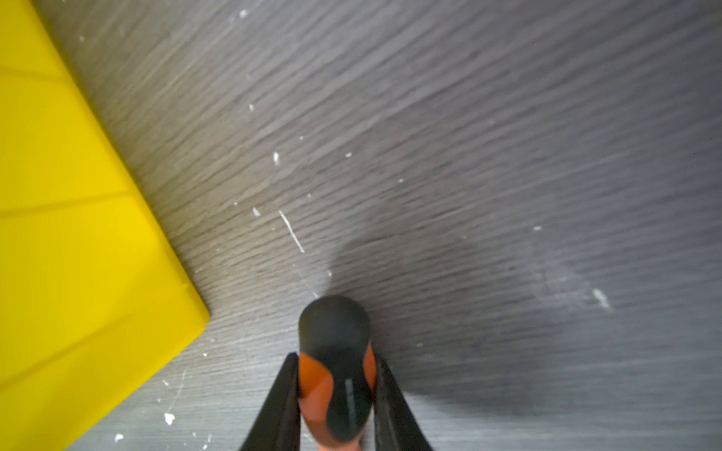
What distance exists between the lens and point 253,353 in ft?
0.379

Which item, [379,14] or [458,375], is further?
[458,375]

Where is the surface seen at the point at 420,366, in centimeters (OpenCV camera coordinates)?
(2.4, 4.7, 8.9)

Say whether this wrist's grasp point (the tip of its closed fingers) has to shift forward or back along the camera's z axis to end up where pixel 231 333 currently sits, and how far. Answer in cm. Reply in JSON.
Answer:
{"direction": "forward", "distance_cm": 2.2}

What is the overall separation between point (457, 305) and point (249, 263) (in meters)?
0.077

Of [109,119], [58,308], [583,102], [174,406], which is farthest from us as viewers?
[174,406]

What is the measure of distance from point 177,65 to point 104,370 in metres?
0.097

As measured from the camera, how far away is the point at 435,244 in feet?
0.246

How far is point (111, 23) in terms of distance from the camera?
0.090 metres

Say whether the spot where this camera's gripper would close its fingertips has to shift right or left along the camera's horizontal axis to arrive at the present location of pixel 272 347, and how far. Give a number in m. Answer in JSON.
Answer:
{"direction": "left", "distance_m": 0.034}

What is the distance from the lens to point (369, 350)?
8.0cm

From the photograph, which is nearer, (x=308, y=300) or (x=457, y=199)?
(x=457, y=199)

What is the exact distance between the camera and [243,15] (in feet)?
0.242

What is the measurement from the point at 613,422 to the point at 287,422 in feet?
0.298

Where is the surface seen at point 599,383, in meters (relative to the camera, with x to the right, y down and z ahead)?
(0.069, 0.041, 0.070)

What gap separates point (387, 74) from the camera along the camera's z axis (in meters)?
0.067

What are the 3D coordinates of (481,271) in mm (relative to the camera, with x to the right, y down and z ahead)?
(37, 13, 73)

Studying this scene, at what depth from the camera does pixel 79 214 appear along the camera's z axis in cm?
8.8

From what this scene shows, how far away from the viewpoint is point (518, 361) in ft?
0.250

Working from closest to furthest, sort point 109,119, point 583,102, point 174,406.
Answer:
1. point 583,102
2. point 109,119
3. point 174,406

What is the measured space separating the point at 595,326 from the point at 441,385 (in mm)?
48

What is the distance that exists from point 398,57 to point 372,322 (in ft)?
0.254

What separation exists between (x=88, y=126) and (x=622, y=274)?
0.180m

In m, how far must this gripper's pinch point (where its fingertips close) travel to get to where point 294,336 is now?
0.026

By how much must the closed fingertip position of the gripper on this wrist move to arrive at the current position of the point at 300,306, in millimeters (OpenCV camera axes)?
(-19, -20, 4)

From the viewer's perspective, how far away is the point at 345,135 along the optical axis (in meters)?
0.074
